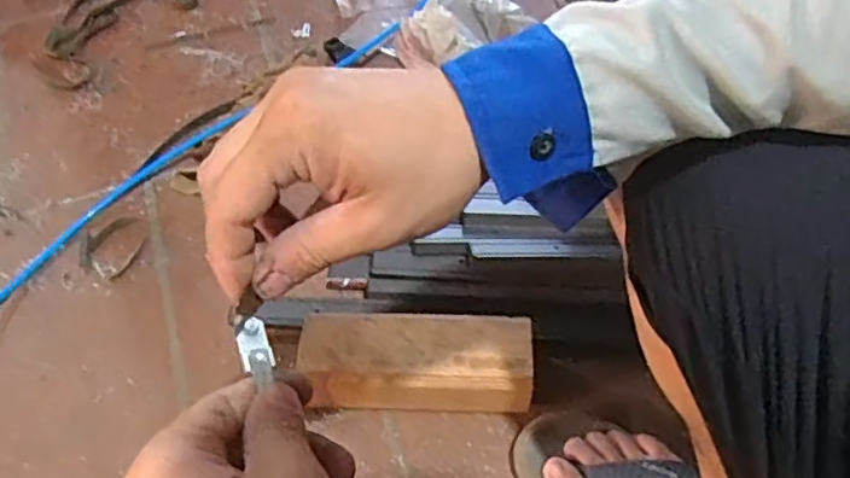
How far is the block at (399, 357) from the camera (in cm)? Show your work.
Opposite edges: (296, 358), (533, 364)
True size ≈ 25.1 cm
Apparent size = √((533 - 296)² + (364 - 358)²) = 237 px
Focal length ≈ 730 px
Distance from the camera = focal length × true size / apparent size = 730 × 25.1 / 237 = 77.3 cm
